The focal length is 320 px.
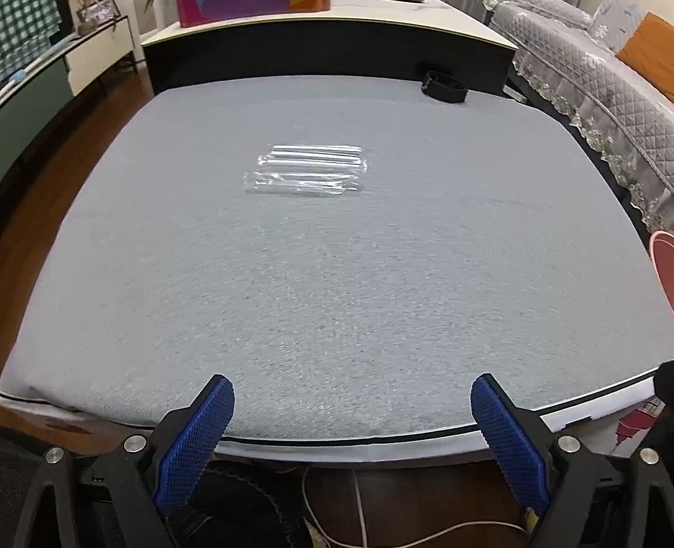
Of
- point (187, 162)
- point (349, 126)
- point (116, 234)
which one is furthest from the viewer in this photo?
point (349, 126)

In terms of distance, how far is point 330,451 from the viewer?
0.554ft

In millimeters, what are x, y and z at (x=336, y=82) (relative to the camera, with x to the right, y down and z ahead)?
(-4, -275, 405)

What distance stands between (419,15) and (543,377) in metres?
0.551

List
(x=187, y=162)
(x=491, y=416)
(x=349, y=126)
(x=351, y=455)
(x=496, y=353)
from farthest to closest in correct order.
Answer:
(x=349, y=126) → (x=187, y=162) → (x=496, y=353) → (x=351, y=455) → (x=491, y=416)

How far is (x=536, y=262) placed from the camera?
0.793 ft

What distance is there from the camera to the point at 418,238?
249mm

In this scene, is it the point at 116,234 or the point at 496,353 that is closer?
the point at 496,353

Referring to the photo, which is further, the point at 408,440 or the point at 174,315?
the point at 174,315

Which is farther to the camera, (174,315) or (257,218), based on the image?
(257,218)

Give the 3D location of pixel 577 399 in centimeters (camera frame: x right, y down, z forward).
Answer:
(17.5, 9.0, 17.4)

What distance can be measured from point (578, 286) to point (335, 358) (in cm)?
22.3

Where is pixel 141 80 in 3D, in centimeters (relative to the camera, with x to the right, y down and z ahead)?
(-107.7, -106.4, 128.8)

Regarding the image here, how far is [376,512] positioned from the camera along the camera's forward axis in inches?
14.55

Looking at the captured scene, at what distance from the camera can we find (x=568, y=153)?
35.6 cm

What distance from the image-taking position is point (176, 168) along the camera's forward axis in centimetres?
29.7

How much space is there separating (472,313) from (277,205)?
0.582 ft

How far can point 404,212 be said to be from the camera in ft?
0.869

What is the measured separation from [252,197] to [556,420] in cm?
29.9

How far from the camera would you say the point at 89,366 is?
0.593ft

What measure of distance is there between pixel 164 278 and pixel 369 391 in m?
0.172

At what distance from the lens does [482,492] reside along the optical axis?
1.240ft

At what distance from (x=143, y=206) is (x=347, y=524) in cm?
47.5
